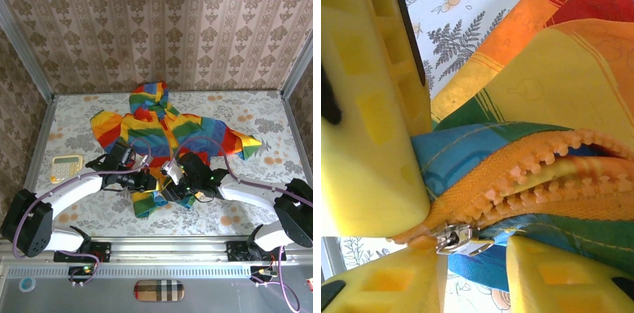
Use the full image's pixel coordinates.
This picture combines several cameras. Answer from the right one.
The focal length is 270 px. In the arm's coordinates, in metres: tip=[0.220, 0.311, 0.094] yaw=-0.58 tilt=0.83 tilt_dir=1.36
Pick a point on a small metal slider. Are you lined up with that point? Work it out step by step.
Small metal slider: pixel (457, 240)
Where the gripper would land if lowered straight down: (499, 246)
Offset right in the picture ~ 0.006 m (measured in the arm's xy plane; from this camera angle, the point appears left of the landing spot)
Offset up in the picture ~ 0.004 m
Picture right, in the arm's axes = (cos(yaw), sin(yaw)) = (cos(-0.58), sin(-0.58)) = (0.836, -0.548)
Picture up, in the arm's axes = (-sin(yaw), cos(yaw)) = (0.548, 0.836)
Move = offset right * picture right + offset up * picture up = 0.006 * (0.836, -0.548) + 0.004 * (0.548, 0.836) = (0.007, 0.000) m
Goal = tip + move = (0.220, 0.311) + (0.007, 0.000) = (0.227, 0.311) m
Length of the move = sqrt(0.007**2 + 0.000**2) = 0.007 m
Lined up (within 0.02 m)? 0.007 < 0.02, so yes
